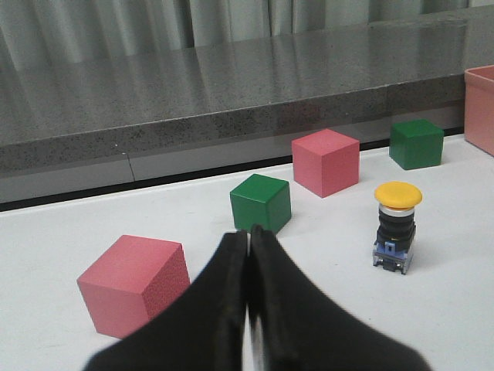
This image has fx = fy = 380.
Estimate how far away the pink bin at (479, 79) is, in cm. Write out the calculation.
True size ≈ 10.7 cm
Edge pixels: (479, 67), (479, 147)
Size in pixels = 147 − 67 = 80 px
Distance = focal length × true size / size in pixels = 380 × 10.7 / 80 = 50.8 cm
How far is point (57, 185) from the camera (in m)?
0.527
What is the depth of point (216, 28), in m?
1.049
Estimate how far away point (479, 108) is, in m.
0.504
